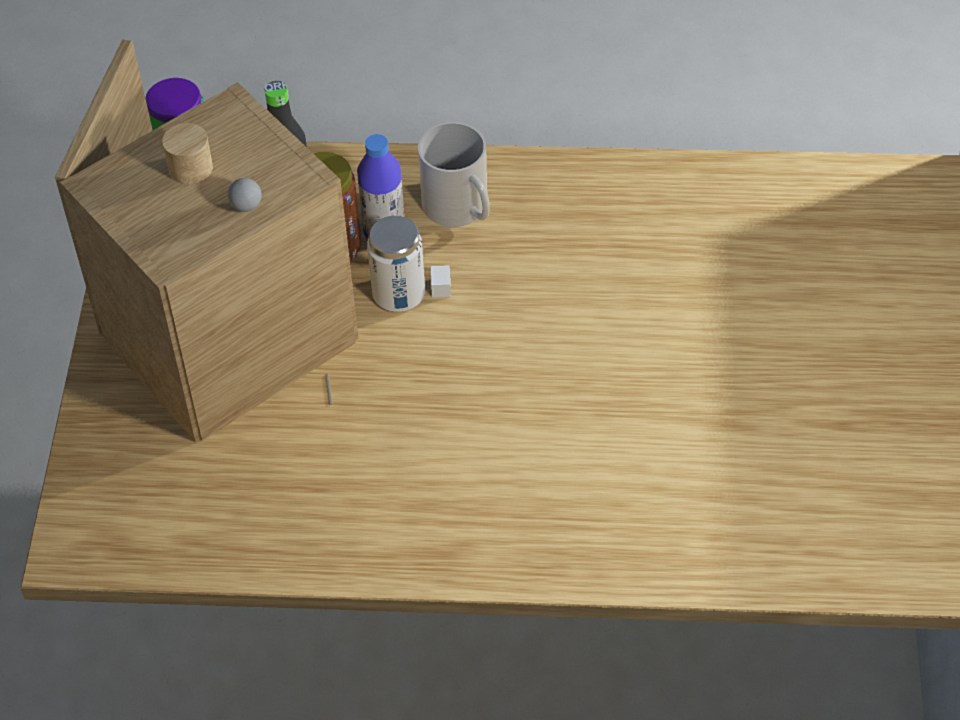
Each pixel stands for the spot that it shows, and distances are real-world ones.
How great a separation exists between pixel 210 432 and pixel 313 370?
0.161 meters

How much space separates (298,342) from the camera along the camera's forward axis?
251.3 cm

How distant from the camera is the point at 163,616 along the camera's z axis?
3084 mm

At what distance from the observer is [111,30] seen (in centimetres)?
388.1

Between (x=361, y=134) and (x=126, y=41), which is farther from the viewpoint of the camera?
(x=361, y=134)

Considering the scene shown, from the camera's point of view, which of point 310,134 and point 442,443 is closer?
point 442,443

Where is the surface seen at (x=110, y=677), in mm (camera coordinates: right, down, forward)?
(-563, 484, 3021)

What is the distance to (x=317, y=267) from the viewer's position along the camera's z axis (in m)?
2.437

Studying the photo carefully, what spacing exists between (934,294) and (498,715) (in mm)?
911

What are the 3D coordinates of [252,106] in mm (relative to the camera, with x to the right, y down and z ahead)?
(-280, -311, 2436)

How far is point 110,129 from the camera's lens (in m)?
2.489

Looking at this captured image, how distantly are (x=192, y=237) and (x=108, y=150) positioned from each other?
258mm

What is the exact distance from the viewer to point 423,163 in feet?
8.685

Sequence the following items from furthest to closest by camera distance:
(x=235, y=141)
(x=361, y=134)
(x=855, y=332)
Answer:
(x=361, y=134) > (x=855, y=332) > (x=235, y=141)

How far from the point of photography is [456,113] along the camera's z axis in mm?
3725

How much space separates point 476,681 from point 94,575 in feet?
2.611

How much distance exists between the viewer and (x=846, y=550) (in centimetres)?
239.4

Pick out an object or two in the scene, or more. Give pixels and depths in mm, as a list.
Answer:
- ball (244, 194): 2302 mm
- jar (396, 263): 2547 mm
